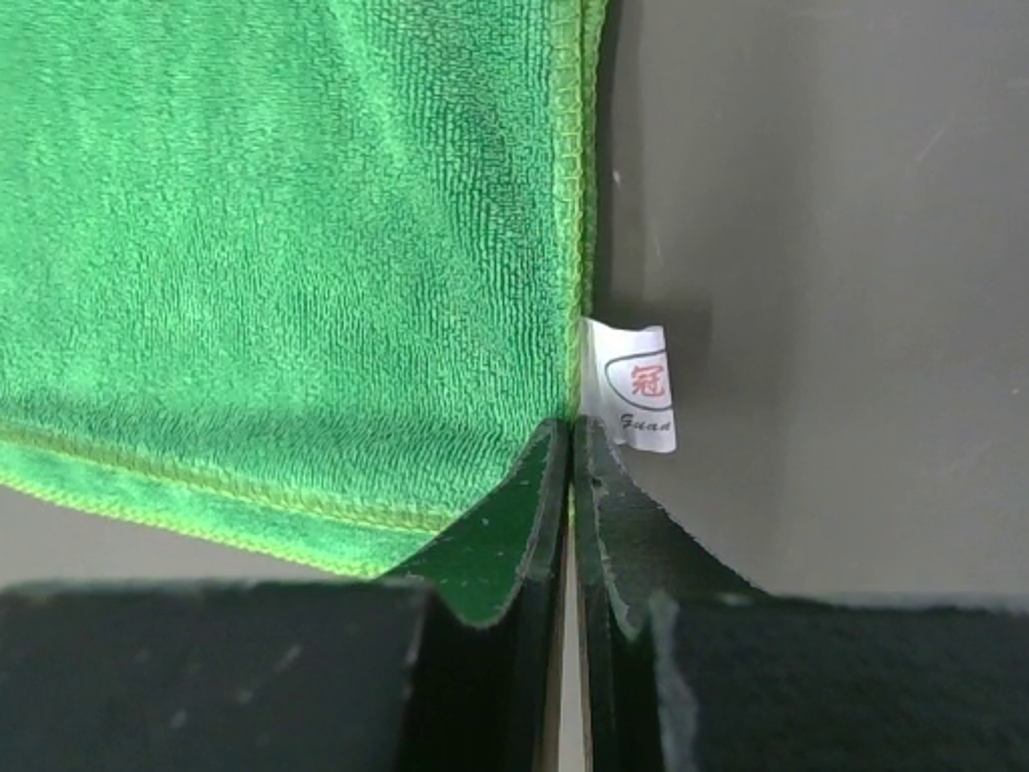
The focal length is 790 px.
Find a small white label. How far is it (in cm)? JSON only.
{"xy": [626, 393], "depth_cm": 14.4}
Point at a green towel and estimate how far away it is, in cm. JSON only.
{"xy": [274, 79], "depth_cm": 15.6}
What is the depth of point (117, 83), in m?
0.168
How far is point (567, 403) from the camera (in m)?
0.147
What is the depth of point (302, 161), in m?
0.157
